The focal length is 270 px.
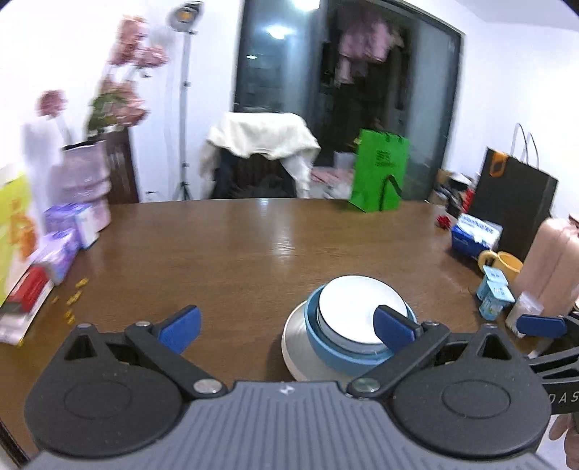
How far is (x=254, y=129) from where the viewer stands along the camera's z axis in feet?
4.808

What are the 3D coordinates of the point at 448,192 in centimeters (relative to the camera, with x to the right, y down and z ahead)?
(174.6, -53.3, 254.1)

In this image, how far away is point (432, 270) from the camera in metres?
0.618

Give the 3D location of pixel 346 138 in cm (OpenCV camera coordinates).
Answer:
(95.7, -168.9, 413.7)

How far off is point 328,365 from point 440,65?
3193 millimetres

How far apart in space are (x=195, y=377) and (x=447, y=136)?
3.304 m

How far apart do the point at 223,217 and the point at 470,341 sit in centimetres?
74.7

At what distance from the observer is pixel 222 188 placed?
1536mm

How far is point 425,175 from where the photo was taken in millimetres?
2836

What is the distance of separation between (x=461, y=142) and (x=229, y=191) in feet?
8.720

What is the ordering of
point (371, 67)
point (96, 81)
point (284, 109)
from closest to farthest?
point (96, 81)
point (284, 109)
point (371, 67)

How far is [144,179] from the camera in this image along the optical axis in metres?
1.659

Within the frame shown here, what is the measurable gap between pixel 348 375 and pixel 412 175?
2994 mm

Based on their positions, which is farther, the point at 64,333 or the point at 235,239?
the point at 235,239

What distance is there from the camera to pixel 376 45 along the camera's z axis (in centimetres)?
230.3

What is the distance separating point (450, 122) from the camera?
2440 millimetres

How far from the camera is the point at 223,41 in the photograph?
1573mm

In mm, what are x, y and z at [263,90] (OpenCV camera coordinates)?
(-204, -1267, 2016)

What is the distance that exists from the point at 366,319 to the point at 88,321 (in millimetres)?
450

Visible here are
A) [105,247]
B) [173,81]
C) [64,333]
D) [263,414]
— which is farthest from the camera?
[173,81]

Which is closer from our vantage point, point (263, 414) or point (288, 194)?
point (263, 414)

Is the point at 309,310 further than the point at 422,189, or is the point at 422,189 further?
the point at 422,189

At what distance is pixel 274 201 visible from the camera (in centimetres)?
90.9
